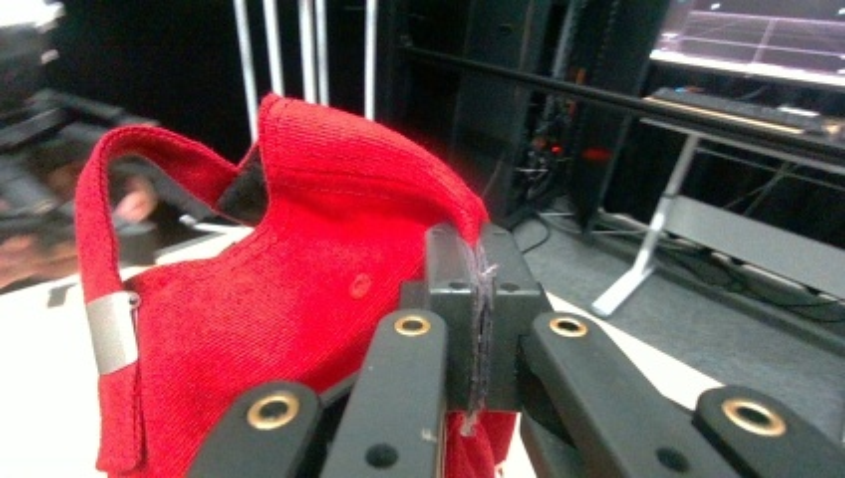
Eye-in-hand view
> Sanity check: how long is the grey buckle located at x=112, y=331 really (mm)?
17mm
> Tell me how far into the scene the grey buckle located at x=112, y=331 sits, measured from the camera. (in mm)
97mm
